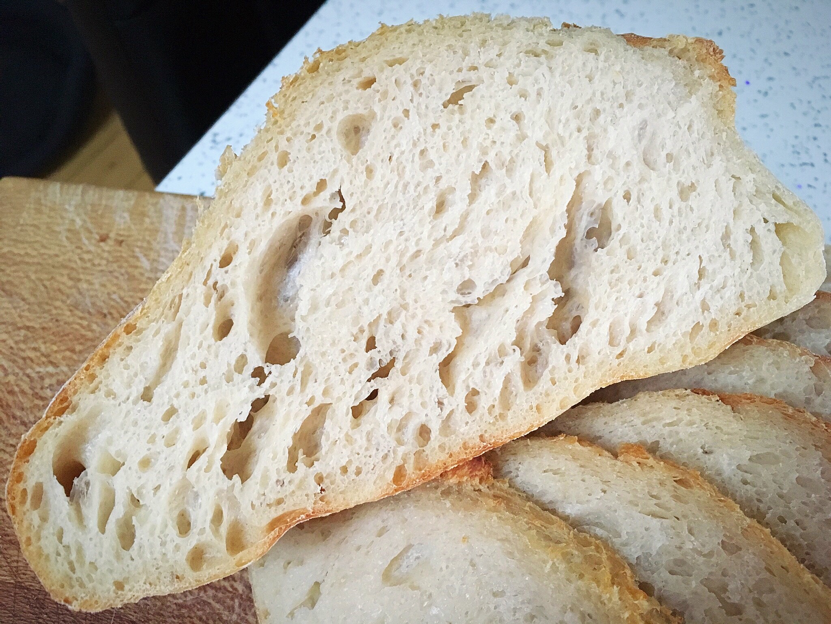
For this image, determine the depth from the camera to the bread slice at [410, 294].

approx. 16.4 centimetres

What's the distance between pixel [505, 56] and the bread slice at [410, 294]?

approx. 4.9 centimetres

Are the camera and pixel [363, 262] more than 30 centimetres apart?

no

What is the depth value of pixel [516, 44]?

approx. 16.9 centimetres

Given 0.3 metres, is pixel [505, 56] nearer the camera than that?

yes

